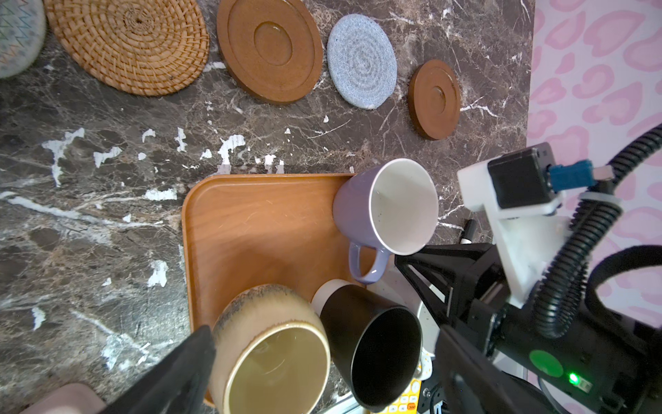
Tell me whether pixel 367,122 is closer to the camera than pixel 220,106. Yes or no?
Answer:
no
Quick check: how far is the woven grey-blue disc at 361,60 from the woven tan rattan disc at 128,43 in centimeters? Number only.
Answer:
23.6
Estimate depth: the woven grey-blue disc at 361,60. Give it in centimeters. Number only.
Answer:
29.2
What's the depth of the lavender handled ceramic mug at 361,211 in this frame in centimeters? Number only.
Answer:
22.8
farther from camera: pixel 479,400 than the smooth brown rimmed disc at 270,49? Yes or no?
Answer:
no
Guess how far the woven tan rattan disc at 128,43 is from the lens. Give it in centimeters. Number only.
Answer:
18.8
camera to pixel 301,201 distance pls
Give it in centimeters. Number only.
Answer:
27.0
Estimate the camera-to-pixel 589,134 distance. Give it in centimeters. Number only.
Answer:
48.7
